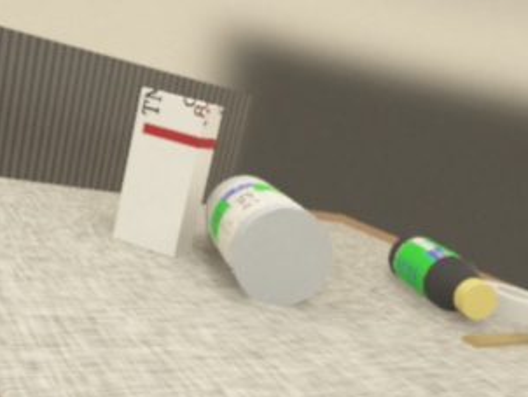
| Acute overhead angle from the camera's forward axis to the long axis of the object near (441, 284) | 14 degrees |
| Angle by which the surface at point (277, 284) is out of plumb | 0 degrees |
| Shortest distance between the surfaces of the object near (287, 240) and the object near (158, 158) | 0.011 metres |
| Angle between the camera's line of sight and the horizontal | 8 degrees |
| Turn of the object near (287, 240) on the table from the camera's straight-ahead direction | 16 degrees |
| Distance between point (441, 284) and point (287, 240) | 0.169 metres |
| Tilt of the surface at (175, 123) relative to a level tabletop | 90 degrees |
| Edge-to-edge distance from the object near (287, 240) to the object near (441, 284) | 0.121 metres |
